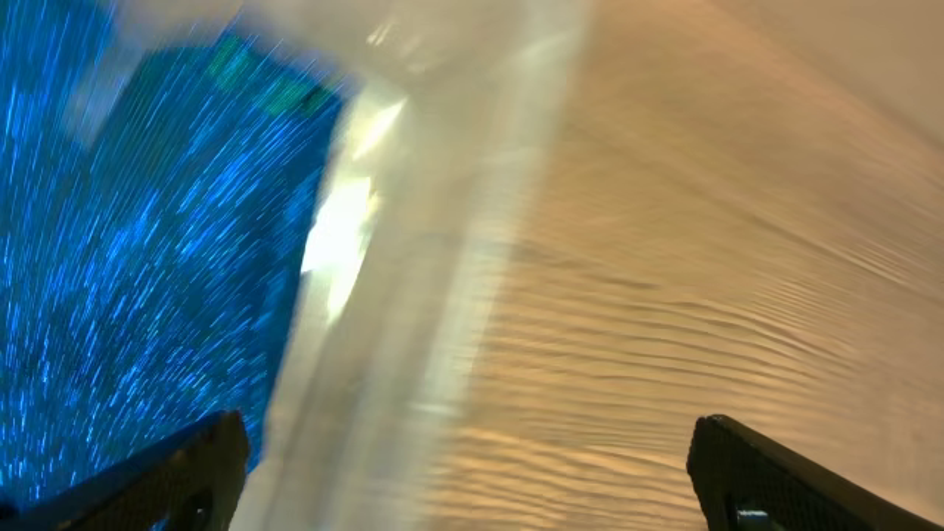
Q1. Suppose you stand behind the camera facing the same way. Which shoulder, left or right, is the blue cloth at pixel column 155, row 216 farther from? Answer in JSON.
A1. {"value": "right"}

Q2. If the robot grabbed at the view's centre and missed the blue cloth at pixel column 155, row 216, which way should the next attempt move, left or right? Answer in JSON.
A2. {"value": "left"}

